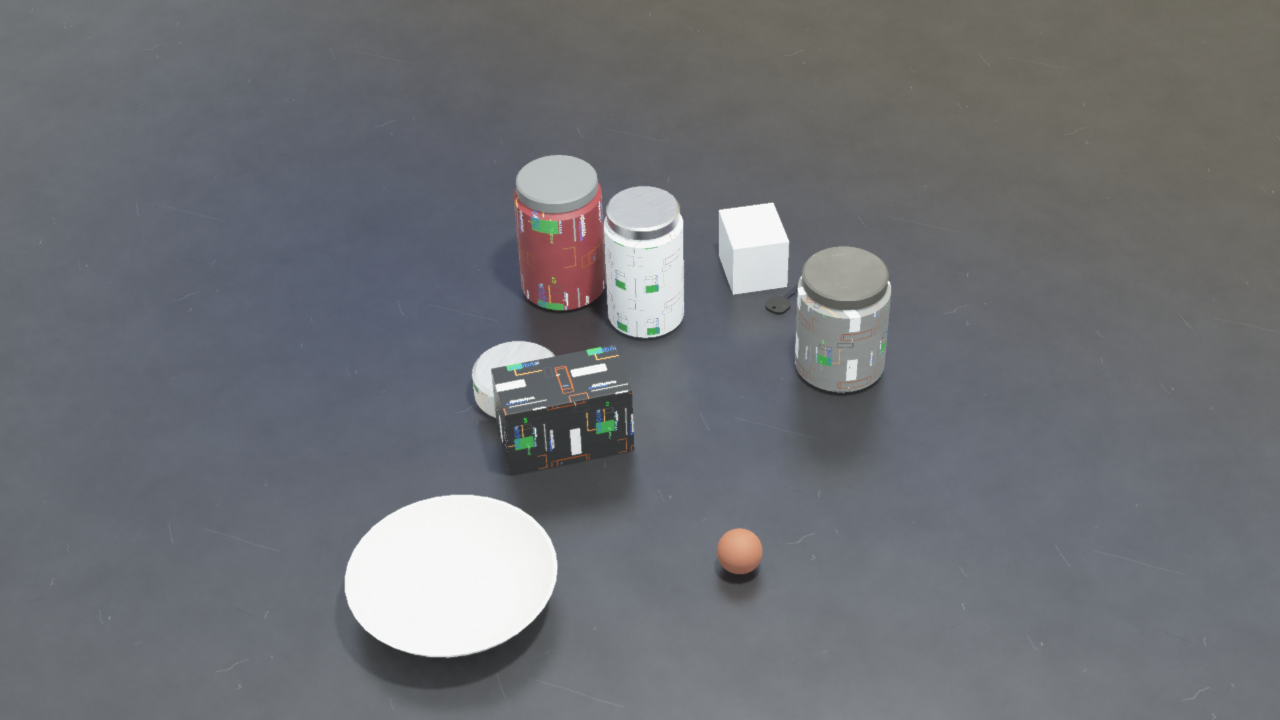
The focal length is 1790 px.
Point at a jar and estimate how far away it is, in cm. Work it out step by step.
Location: (842, 319)
Edge pixels: (838, 391), (847, 247)
Apparent size = sqrt((847 - 838)^2 + (391 - 247)^2) = 144 px
True size: about 14.0 cm
Distance = focal length * true size / apparent size = 1790 * 14.0 / 144 = 174.0 cm
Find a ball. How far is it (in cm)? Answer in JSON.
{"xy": [739, 551], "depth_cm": 155.0}
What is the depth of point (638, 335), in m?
1.804
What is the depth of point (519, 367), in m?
1.667
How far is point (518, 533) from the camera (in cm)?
158.6
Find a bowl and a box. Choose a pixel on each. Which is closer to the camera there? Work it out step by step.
Bowl: pixel (451, 575), depth: about 157.9 cm
Box: pixel (753, 248), depth: about 182.4 cm
Comparison: 157.9 < 182.4
Closer to the camera: bowl
